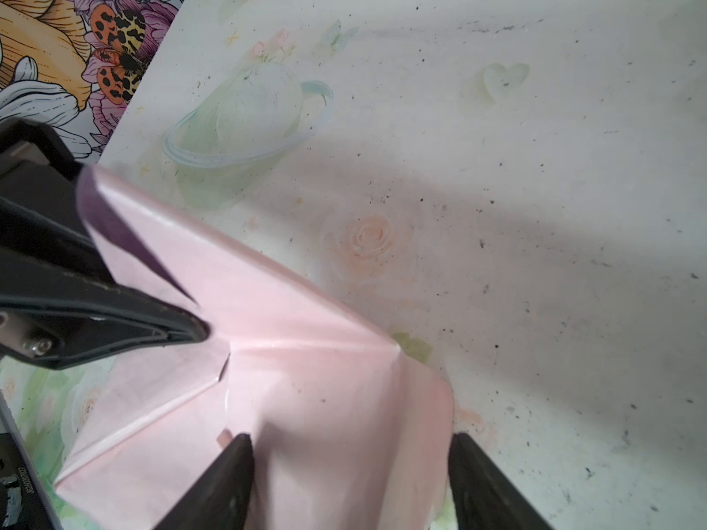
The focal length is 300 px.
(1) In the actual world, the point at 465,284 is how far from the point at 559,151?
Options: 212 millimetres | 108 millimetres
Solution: 108 millimetres
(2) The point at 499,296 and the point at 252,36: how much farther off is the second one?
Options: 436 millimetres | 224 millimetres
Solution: 224 millimetres
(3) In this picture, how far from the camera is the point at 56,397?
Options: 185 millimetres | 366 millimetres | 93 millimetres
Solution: 366 millimetres
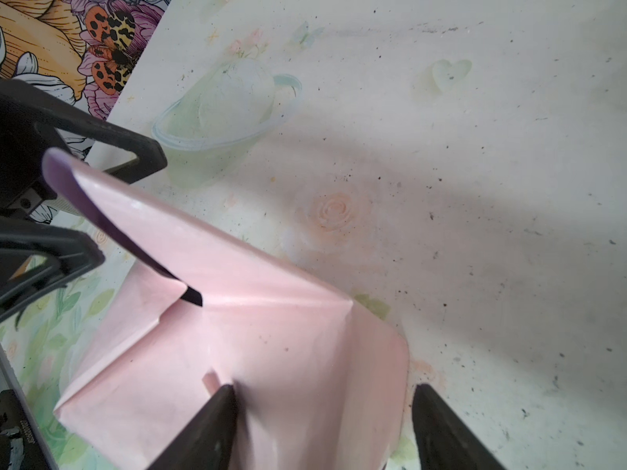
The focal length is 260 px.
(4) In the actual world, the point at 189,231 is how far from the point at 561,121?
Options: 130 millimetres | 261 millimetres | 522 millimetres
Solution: 261 millimetres
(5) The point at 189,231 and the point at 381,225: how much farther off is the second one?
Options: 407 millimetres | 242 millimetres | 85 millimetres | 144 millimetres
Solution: 144 millimetres
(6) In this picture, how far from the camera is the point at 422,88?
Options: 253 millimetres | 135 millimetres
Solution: 253 millimetres
